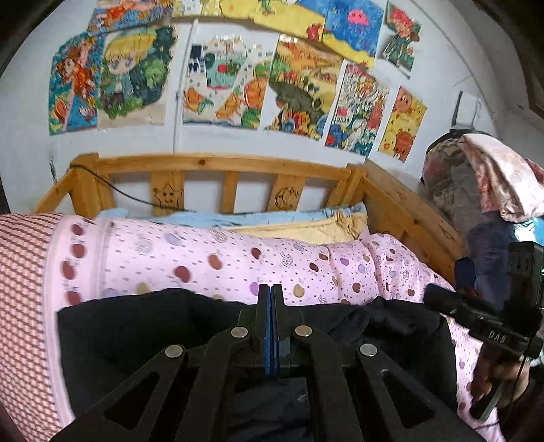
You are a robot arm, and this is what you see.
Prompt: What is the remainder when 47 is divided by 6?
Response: Five

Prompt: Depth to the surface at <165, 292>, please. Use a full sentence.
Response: From the look of it, the surface at <165, 292> is 6.5 inches from the camera.

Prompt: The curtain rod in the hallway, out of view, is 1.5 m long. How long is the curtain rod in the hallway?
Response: The curtain rod in the hallway is 1.5 m long.

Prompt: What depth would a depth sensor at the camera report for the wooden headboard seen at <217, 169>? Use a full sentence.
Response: From where the picture was taken, the wooden headboard seen at <217, 169> is about 25.1 inches away.

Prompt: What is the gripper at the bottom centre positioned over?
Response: The dark garment

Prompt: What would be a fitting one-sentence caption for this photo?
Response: A robot gripper reaches over a bed with a dark garment on it and colourful pictures on the wall behind.

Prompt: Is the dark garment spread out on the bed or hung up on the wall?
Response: It is spread out on the bed.

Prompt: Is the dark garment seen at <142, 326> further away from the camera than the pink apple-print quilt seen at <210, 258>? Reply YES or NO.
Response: NO

